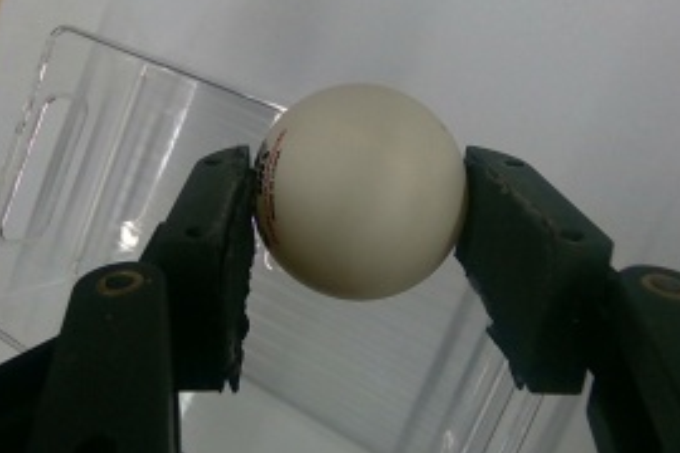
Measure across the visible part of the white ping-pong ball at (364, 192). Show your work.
Actual size ≈ 3.2 cm
Edges: (258, 192), (464, 192)
Size in pixels = 464 - 258 = 206 px
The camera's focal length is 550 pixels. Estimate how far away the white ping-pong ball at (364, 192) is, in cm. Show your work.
Distance = focal length · actual size / size in pixels = 550 · 3.2 / 206 = 8.5 cm
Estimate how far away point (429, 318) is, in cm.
28.4
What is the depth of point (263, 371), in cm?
31.2
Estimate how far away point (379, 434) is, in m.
0.29
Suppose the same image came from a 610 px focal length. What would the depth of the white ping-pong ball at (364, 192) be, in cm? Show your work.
Distance = focal length · actual size / size in pixels = 610 · 3.2 / 206 = 9.5 cm
